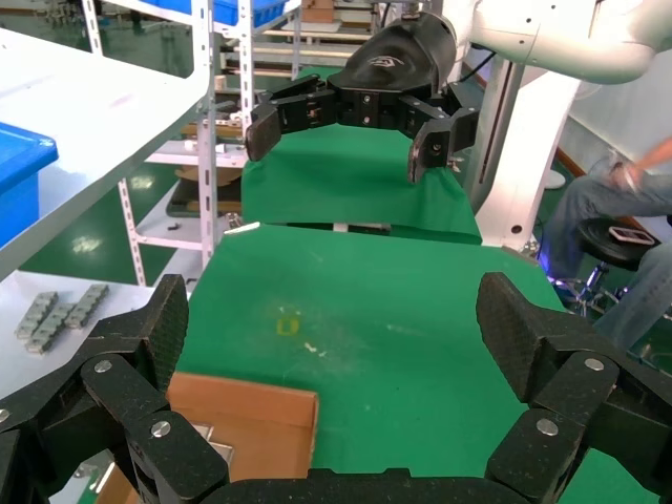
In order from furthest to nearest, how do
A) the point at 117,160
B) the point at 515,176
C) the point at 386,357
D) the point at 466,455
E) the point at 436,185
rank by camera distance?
the point at 515,176, the point at 436,185, the point at 386,357, the point at 466,455, the point at 117,160

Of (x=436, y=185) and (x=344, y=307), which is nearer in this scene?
(x=344, y=307)

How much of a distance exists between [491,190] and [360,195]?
77.6cm

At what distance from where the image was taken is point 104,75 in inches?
26.42

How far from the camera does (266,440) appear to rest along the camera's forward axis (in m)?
0.508

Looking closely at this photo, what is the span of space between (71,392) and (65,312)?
82.0 cm

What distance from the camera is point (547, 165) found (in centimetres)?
185.1

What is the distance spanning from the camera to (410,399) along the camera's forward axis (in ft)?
1.932

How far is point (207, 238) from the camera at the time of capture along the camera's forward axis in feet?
2.790

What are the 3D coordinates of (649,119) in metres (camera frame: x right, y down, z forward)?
(1.811, -0.771, 2.794)

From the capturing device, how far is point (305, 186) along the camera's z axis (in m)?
1.388

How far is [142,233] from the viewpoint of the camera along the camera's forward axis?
1.674 meters

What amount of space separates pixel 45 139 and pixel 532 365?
36.5 centimetres

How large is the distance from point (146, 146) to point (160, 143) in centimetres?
4.2

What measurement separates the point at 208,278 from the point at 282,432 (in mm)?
323

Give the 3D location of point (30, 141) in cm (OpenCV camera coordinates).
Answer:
(-23.3, -8.5, 32.9)

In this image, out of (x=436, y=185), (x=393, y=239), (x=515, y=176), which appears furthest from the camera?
(x=515, y=176)

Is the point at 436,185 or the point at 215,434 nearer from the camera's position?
the point at 215,434

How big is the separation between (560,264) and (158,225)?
5.755ft

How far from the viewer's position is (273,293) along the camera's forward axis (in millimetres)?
738

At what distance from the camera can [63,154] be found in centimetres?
44.4

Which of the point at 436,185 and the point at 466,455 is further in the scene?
the point at 436,185

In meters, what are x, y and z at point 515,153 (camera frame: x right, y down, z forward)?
(0.691, -0.382, 1.836)
